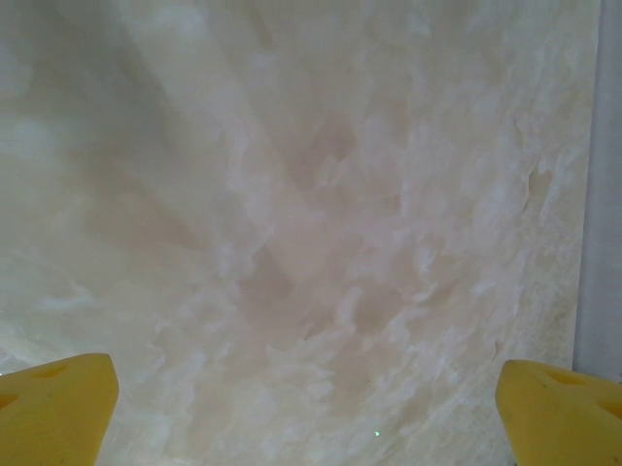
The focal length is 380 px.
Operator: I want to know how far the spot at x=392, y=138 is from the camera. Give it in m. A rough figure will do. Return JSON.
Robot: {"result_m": 0.18}
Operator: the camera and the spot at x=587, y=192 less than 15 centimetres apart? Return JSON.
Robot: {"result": false}
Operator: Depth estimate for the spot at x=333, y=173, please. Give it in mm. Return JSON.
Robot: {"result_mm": 173}
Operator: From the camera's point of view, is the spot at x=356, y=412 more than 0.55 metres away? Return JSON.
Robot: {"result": false}
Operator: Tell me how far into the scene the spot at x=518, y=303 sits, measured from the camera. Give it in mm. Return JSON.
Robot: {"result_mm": 323}
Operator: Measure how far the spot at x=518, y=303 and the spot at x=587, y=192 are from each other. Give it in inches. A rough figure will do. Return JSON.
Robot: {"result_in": 4}
